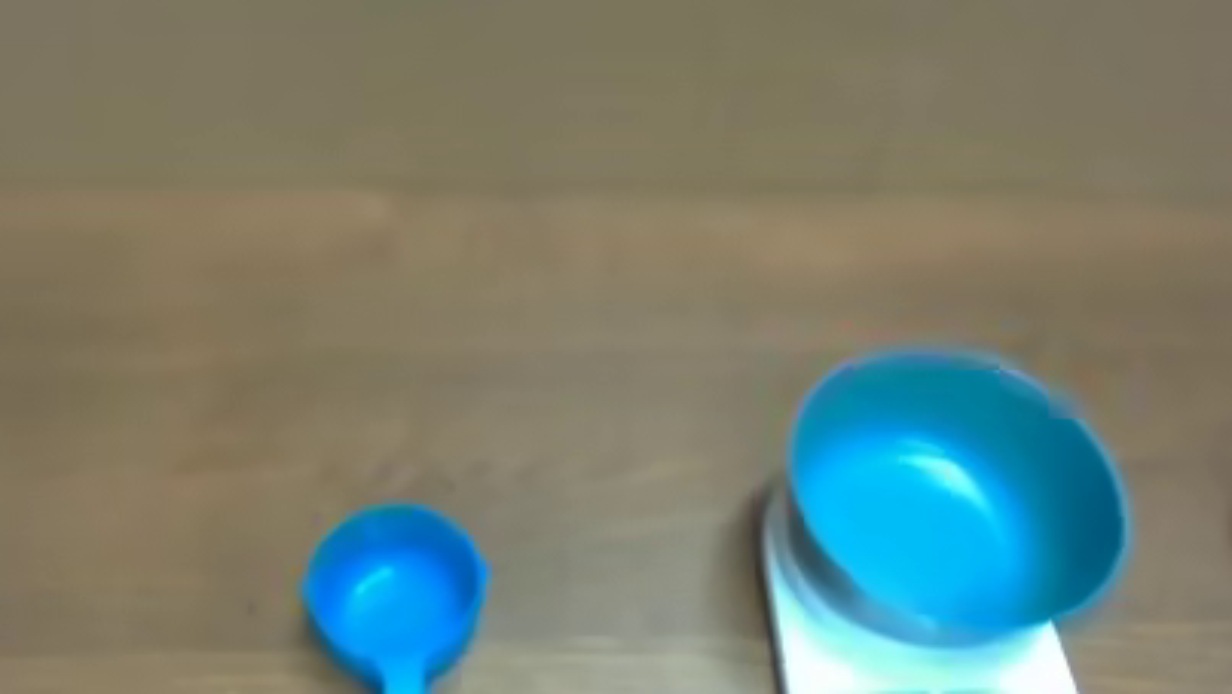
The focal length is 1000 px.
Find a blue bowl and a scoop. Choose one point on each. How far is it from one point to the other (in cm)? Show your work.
Blue bowl: pixel (958, 484), depth ≈ 56.1 cm
Scoop: pixel (392, 588), depth ≈ 54.7 cm
Offset across the image ≈ 32.2 cm
Depth offset = 56.1 − 54.7 = 1.4 cm
Total distance = √(offset across the image² + depth offset²) = √(32.2² + 1.4²) = 32.2 cm
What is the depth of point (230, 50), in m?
0.648
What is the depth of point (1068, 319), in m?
0.707
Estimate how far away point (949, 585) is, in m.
0.533
